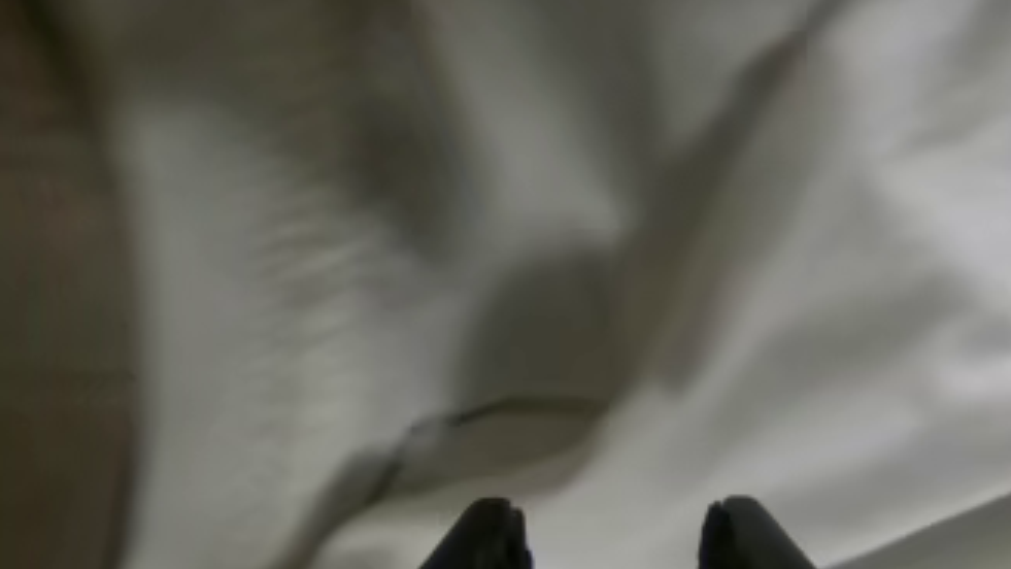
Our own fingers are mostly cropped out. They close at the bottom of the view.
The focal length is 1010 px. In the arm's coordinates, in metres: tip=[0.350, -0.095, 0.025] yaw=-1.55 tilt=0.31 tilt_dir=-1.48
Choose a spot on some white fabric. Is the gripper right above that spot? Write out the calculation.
White fabric: pixel (861, 51)
Going straight down, the gripper lands at: (530, 357)
Gap right in the image ≈ 0.041 m
Gap up in the image ≈ 0.036 m
Image right, in the arm's axes = (cos(yaw), sin(yaw)) = (cos(-1.55), sin(-1.55)) = (0.021, -1.000)
Image up, in the arm's axes = (-sin(yaw), cos(yaw)) = (1.000, 0.021)
Move = gap right · image right + gap up · image up = 0.041 · (0.021, -1.000) + 0.036 · (1.000, 0.021) = (0.037, -0.040) m
Target = tip + move = (0.350, -0.095) + (0.037, -0.040) = (0.387, -0.135) m
Length of the move = √(0.037² + (-0.040)²) = 0.054 m
Lined up (within 0.02 m)? 0.054 ≥ 0.02, so no
